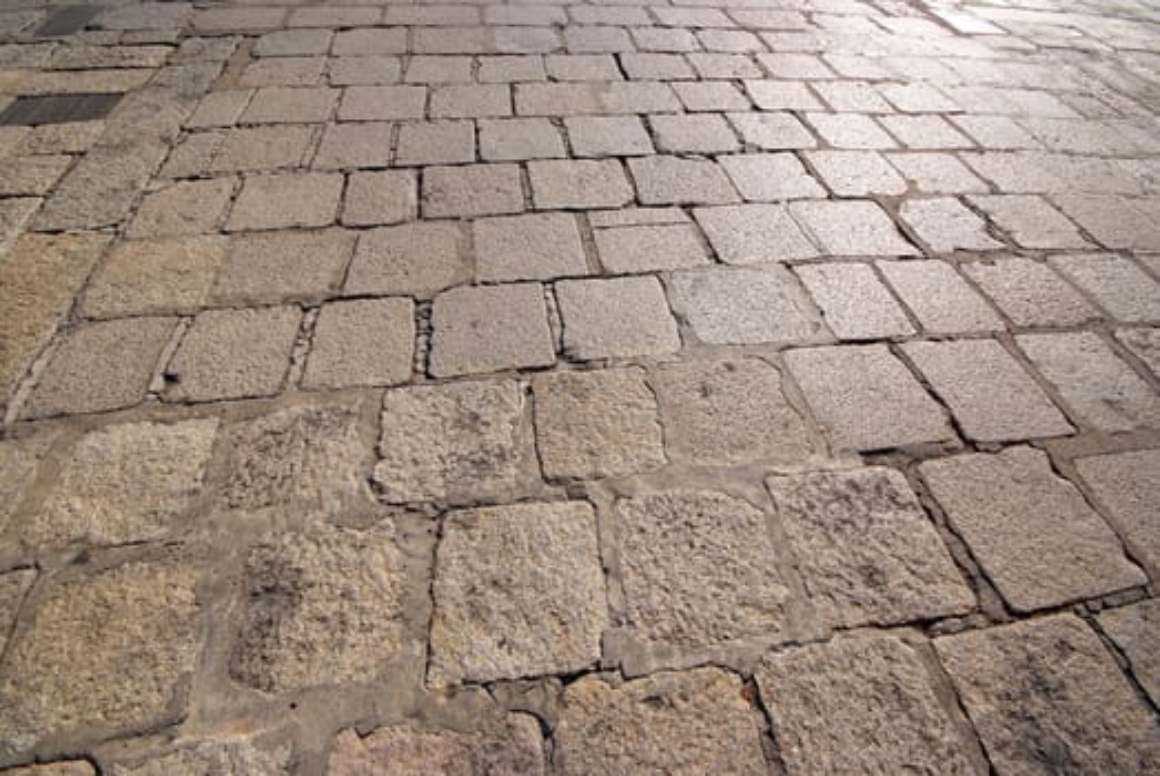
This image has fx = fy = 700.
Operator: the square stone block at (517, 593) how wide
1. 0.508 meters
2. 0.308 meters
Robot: 2
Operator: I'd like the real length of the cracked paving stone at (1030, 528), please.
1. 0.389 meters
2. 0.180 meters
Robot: 1
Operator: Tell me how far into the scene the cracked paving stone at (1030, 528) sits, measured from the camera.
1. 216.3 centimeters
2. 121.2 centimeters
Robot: 2
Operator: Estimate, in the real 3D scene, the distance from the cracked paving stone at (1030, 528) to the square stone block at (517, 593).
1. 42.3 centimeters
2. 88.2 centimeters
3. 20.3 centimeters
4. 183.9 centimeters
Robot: 2
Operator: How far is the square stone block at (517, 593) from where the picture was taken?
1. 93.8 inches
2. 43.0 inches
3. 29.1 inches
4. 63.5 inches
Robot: 2
